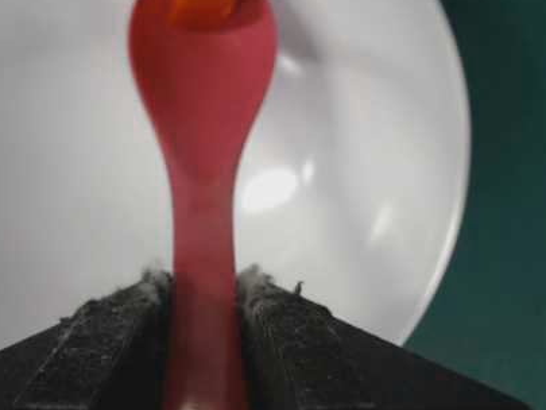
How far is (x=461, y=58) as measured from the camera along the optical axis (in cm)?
27.6

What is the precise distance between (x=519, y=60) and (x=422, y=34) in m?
0.074

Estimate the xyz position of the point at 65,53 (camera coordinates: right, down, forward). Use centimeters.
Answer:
(-6.1, -4.5, 25.9)

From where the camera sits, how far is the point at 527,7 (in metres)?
0.275

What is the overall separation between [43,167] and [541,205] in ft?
0.500

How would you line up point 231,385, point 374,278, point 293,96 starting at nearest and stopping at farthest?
point 231,385 → point 374,278 → point 293,96

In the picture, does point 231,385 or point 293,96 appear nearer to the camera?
point 231,385

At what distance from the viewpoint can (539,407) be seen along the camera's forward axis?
278 mm

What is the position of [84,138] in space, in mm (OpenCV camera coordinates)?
(-58, -20, 267)

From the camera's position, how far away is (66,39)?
257 mm

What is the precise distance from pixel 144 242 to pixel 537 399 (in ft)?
0.435

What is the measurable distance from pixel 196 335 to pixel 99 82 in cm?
13.3

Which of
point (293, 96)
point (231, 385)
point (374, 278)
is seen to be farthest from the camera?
point (293, 96)

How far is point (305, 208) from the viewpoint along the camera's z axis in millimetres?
259

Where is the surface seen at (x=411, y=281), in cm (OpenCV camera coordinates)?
(3.4, 1.9, 21.6)

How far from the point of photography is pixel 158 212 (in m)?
0.269

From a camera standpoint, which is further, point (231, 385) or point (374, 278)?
point (374, 278)

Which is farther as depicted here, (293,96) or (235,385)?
(293,96)

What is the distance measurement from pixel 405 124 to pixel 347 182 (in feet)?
0.094

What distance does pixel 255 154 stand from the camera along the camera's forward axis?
0.875 ft

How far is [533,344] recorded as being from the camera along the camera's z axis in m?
0.277

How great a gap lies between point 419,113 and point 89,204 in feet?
0.344

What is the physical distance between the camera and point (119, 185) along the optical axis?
0.269 m
